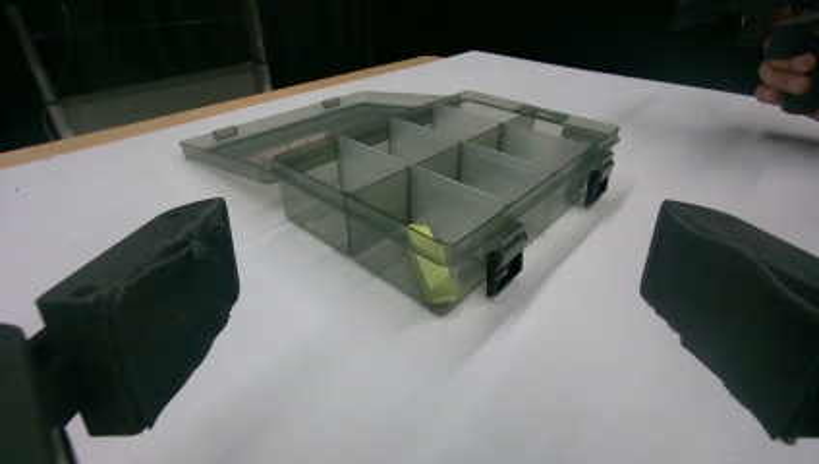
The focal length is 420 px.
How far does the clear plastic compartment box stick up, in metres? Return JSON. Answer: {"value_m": 0.042}
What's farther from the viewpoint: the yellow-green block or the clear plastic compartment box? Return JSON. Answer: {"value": "clear plastic compartment box"}
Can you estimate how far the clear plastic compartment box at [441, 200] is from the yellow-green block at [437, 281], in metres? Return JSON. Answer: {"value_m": 0.057}
